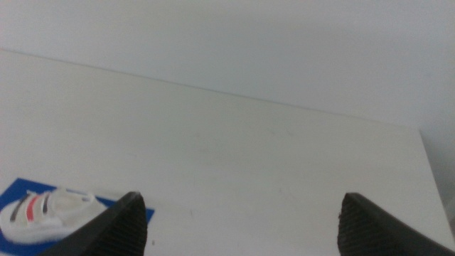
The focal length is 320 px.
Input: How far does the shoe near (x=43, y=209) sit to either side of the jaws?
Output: left 21.0 cm
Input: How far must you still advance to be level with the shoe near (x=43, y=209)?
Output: 20.2 cm
